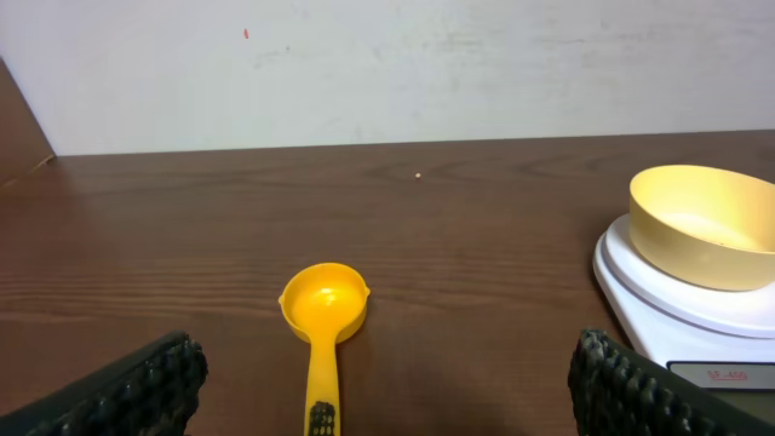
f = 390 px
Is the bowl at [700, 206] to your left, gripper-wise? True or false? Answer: false
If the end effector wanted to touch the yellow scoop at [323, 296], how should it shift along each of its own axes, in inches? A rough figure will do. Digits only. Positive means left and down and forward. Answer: [2, 5, 7]
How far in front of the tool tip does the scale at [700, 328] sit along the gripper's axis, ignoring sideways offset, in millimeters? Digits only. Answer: 135
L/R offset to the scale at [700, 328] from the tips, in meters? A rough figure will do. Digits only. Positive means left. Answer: -0.21
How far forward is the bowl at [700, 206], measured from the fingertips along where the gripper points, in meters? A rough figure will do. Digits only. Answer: 0.23
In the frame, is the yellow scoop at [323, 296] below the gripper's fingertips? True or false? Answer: false
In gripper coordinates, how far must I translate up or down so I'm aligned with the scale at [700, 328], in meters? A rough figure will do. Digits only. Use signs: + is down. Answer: 0.11
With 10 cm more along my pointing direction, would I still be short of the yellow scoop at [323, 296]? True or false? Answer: true
